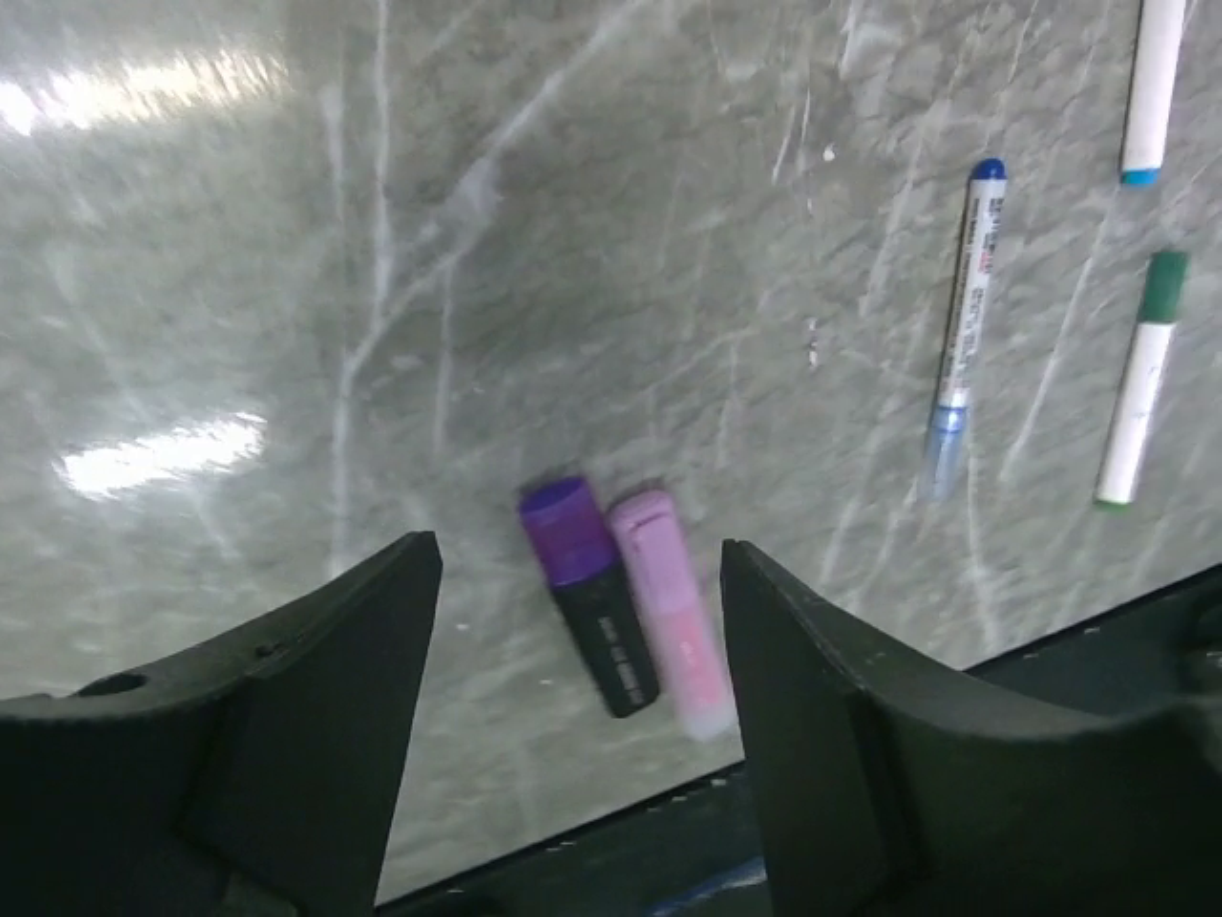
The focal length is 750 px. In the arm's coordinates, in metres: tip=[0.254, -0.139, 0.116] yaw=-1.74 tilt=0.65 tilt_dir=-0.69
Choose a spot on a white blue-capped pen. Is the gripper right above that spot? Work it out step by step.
White blue-capped pen: at (986, 190)
Going straight down, the gripper lands at: (477, 415)
Gap right in the image ≈ 0.186 m
Gap up in the image ≈ 0.073 m
Image right, in the arm's axes = (cos(yaw), sin(yaw)) = (cos(-1.74), sin(-1.74)) = (-0.168, -0.986)
Image up, in the arm's axes = (-sin(yaw), cos(yaw)) = (0.986, -0.168)
Move = gap right × image right + gap up × image up = 0.186 × (-0.168, -0.986) + 0.073 × (0.986, -0.168) = (0.041, -0.196) m
Goal = tip + move = (0.254, -0.139) + (0.041, -0.196) = (0.295, -0.335) m
Length of the move = √(0.041² + (-0.196)²) = 0.200 m
Lined up (within 0.02 m)? 0.200 ≥ 0.02, so no
